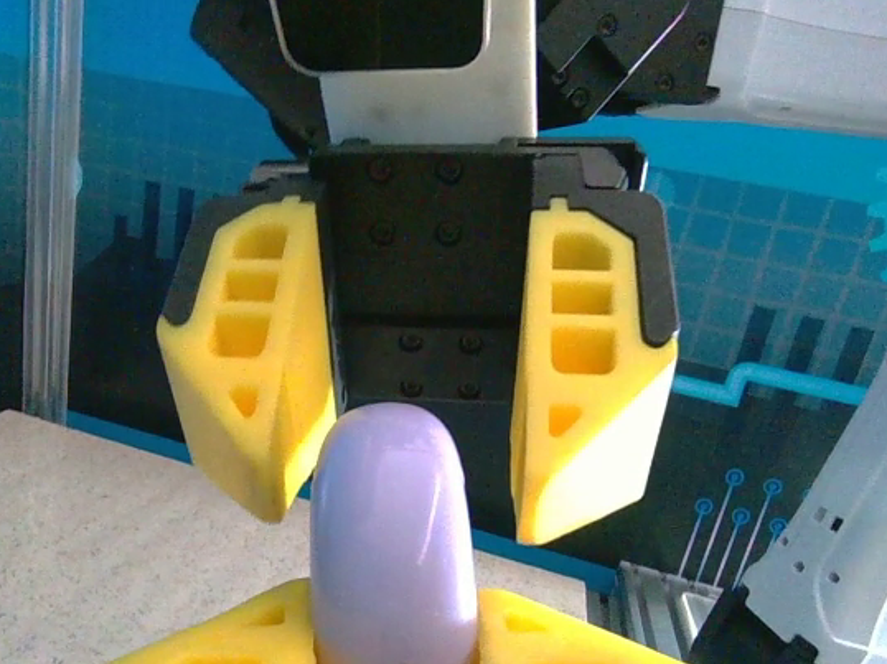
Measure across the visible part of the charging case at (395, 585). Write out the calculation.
Actual span: about 1.8 cm
Endpoints: (312, 589), (475, 582)
Span in the image = sqrt((475 - 312)^2 + (589 - 582)^2) = 163 px
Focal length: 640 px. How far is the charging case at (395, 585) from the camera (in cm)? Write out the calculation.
Distance from the camera = focal length * actual span / span in the image = 640 * 1.8 / 163 = 7.1 cm
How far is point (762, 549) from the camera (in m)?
0.65
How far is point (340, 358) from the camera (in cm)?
16.8
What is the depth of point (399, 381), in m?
0.18
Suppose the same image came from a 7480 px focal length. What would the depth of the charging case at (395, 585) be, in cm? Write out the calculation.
Distance from the camera = focal length * actual span / span in the image = 7480 * 1.8 / 163 = 82.6 cm
